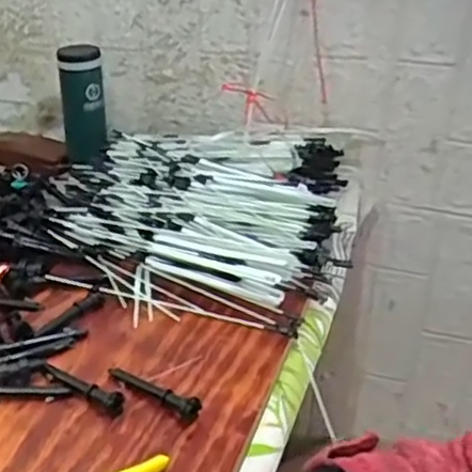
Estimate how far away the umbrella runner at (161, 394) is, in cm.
61.2
